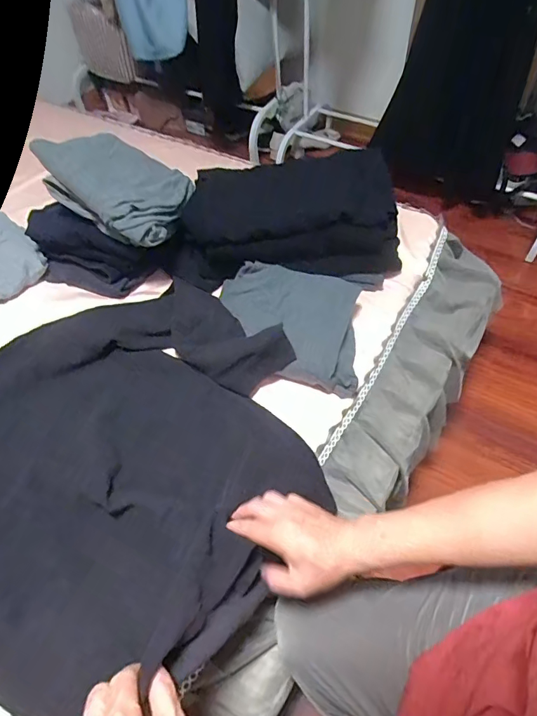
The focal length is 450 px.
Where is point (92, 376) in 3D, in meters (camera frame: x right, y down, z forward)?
(-0.268, 0.029, 0.689)

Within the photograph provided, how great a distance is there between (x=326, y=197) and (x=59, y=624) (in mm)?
701

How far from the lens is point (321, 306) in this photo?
735 millimetres

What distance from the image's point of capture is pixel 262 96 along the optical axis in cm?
179.1

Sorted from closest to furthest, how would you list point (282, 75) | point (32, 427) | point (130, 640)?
point (130, 640)
point (32, 427)
point (282, 75)

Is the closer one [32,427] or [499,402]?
[32,427]

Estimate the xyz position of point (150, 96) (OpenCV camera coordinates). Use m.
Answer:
(-0.530, -1.177, 2.036)

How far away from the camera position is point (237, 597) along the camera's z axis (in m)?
0.477

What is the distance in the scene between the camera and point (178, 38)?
65.26 inches

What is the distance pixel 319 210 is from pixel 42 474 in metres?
0.585

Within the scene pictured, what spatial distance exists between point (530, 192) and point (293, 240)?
1.087 meters

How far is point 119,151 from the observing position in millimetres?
772

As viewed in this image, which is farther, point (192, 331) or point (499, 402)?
point (499, 402)

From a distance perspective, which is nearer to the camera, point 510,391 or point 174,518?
point 174,518

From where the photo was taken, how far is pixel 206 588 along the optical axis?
47.9 cm

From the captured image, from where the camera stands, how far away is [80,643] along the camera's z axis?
44.7 centimetres

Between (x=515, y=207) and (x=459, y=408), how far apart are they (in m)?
0.847

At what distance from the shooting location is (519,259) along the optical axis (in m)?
1.508

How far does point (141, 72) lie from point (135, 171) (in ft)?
4.896

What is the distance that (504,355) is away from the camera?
1239 mm

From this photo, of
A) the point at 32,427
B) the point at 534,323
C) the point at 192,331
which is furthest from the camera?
the point at 534,323

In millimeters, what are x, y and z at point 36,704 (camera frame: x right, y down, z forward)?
(-221, 329, 430)

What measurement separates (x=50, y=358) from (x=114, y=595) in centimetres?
39.7
